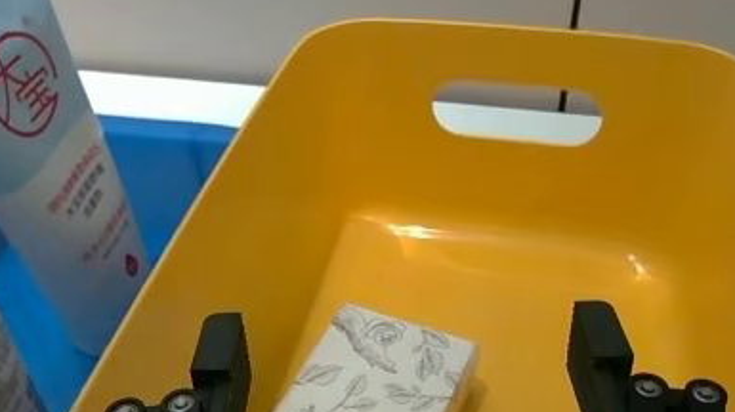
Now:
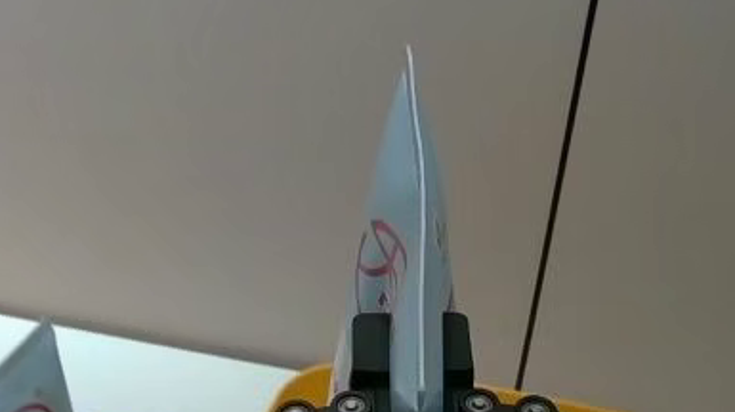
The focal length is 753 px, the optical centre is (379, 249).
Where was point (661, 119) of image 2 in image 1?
out of view
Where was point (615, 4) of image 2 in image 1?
out of view
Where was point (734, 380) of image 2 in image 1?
out of view
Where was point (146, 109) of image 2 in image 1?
out of view
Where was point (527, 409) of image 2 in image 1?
on the gripper
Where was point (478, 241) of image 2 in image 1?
out of view
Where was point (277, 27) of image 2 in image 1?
out of view
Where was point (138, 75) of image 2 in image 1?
out of view
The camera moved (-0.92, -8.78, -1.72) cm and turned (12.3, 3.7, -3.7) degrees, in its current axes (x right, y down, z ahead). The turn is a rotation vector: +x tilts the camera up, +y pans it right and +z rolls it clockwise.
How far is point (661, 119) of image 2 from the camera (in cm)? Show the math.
Match in image 1: out of view, so can't triangulate
Depth ≈ 40.3 cm
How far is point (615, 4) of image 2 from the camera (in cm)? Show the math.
Match in image 1: out of view, so can't triangulate
Depth ≈ 37.6 cm
